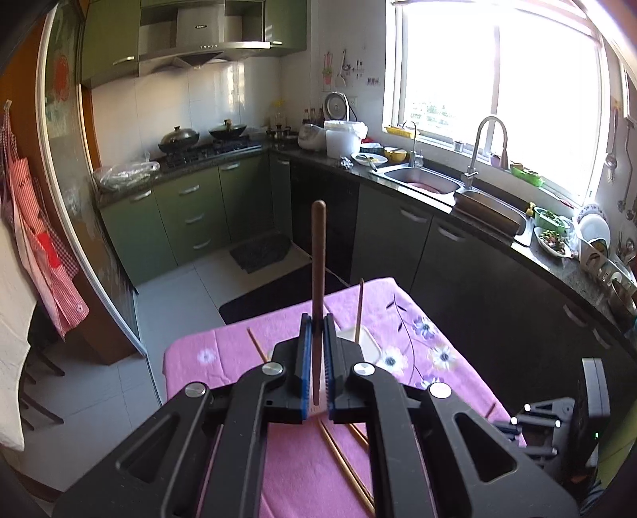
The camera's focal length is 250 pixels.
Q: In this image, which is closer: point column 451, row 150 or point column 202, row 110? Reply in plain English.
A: It looks like point column 451, row 150 is nearer.
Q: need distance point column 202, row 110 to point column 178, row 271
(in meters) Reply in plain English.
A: About 1.35 m, straight-line.
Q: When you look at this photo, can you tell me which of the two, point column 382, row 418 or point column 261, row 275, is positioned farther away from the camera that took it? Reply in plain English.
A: Looks like point column 261, row 275.
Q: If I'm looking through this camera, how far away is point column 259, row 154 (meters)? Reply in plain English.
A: Point column 259, row 154 sits about 1.62 m away.
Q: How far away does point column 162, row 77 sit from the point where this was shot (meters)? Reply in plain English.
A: Close to 1.21 m.
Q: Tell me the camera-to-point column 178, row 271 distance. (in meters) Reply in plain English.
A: 1.70 m or so.
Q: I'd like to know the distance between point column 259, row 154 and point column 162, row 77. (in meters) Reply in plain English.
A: Looks like 1.11 m.
